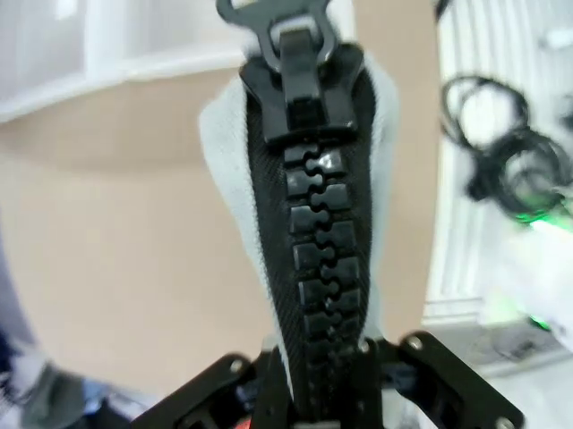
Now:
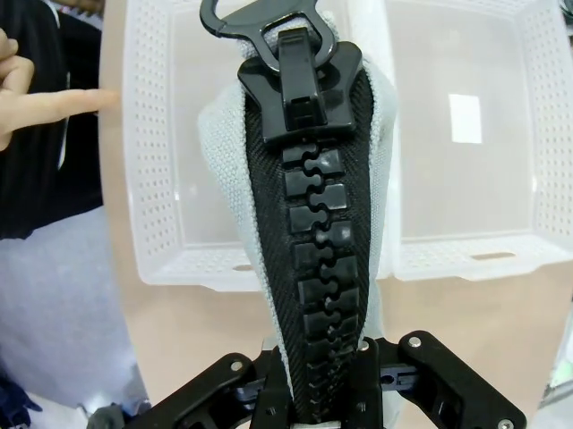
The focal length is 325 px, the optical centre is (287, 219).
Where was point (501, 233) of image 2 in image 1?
hidden
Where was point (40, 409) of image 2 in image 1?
[22, 356]
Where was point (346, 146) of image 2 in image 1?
on the gripper
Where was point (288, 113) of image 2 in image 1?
on the gripper
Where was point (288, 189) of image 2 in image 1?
moved
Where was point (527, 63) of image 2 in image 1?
out of view
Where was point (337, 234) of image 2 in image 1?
moved
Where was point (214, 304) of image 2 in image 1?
[33, 150]
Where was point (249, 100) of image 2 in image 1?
on the gripper
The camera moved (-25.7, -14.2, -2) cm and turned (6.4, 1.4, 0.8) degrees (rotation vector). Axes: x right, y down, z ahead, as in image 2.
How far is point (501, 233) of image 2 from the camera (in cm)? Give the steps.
Same point in image 1: hidden, so can't triangulate
Estimated depth ≈ 30.4 cm
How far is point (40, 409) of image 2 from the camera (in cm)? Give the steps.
Same point in image 1: (22, 356)
Lens distortion: too large to triangulate
Estimated depth ≈ 161.6 cm
